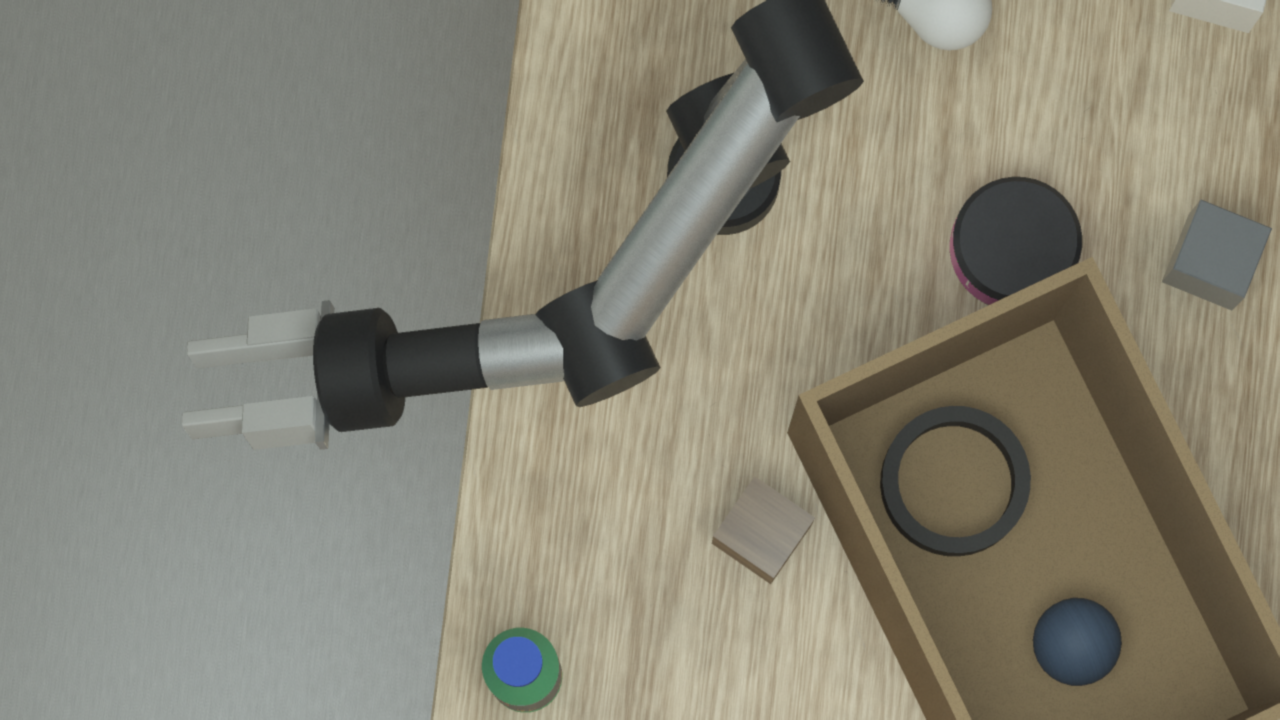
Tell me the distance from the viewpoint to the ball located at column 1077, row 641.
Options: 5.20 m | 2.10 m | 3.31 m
2.10 m

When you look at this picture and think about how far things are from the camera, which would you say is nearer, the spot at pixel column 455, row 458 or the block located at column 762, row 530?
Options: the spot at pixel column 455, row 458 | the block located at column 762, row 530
the block located at column 762, row 530

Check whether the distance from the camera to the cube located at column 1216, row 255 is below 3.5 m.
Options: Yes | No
Yes

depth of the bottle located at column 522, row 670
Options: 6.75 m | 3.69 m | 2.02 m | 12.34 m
2.02 m

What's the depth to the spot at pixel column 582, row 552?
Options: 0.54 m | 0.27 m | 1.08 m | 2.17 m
2.17 m

